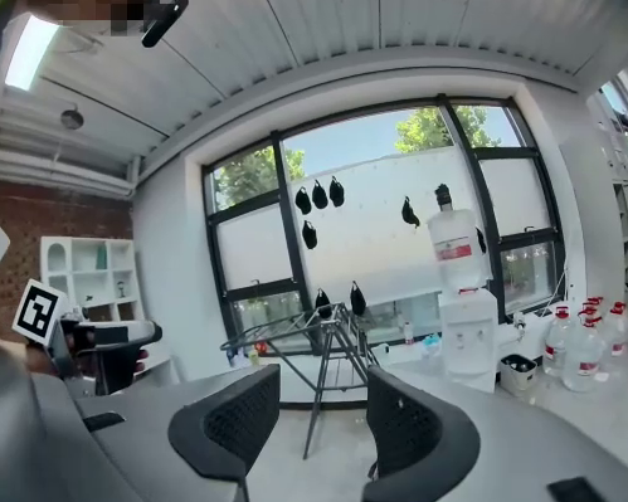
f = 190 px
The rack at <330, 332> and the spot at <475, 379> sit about 87.0 cm from each other.
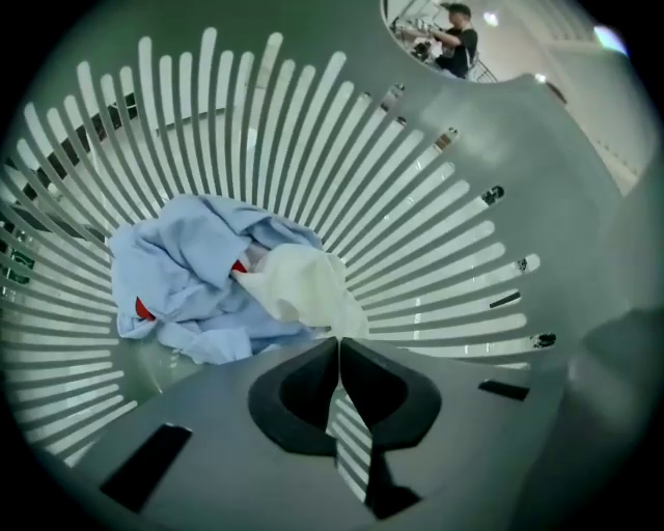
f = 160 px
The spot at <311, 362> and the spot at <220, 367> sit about 4.8 cm from each other.
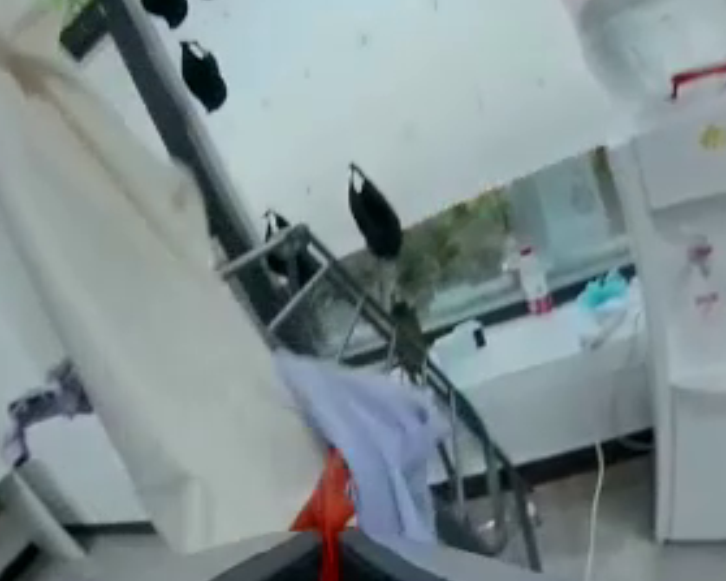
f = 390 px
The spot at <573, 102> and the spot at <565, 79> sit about 6.9 cm from each other.
